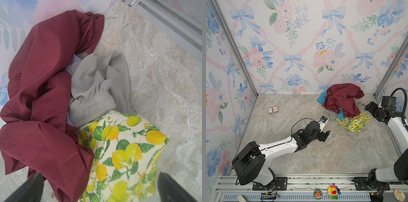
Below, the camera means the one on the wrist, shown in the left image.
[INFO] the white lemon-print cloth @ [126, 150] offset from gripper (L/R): right 3 cm
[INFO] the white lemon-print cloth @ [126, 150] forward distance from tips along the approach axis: 6 cm
